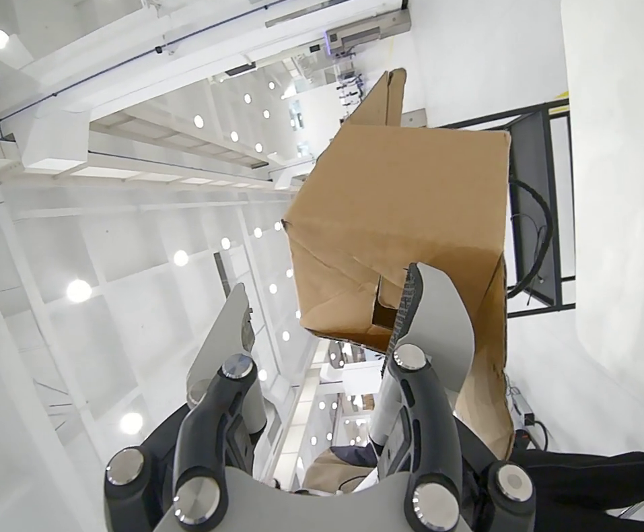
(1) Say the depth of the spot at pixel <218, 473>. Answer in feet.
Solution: 0.2 feet
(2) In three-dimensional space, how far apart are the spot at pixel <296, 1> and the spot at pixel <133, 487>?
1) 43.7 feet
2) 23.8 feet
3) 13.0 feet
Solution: 3) 13.0 feet
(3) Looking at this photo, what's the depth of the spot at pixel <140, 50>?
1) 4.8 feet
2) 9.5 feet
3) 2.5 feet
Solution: 2) 9.5 feet
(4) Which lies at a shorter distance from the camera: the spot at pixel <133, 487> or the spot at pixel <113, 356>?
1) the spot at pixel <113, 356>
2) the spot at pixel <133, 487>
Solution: 2) the spot at pixel <133, 487>
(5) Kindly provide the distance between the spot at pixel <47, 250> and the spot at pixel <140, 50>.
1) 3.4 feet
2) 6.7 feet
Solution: 2) 6.7 feet
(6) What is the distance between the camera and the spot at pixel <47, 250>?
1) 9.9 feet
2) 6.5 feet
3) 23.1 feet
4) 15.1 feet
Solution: 1) 9.9 feet
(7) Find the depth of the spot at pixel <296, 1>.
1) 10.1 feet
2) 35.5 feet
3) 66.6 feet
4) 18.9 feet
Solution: 1) 10.1 feet
